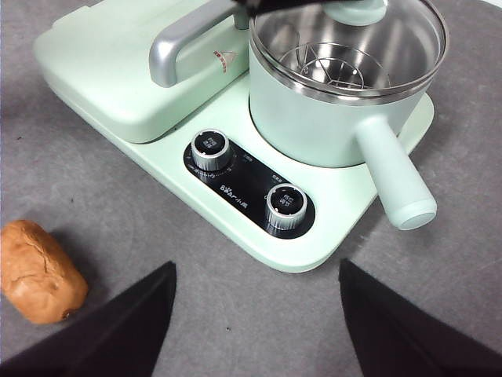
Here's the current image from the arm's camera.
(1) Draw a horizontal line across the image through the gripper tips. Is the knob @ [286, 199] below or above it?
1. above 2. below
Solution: 1
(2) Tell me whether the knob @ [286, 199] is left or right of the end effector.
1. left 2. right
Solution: 2
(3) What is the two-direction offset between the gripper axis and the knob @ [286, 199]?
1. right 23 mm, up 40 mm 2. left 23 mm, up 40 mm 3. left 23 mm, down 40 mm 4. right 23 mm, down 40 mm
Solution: 4
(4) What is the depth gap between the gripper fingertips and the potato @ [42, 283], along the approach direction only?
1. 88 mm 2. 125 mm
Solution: 2
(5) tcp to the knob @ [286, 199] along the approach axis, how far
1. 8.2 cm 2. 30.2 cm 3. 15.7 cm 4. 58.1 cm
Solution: 3
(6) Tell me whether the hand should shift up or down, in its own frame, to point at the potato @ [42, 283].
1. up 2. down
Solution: 2
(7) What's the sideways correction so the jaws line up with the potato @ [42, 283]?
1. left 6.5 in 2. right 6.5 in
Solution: 1
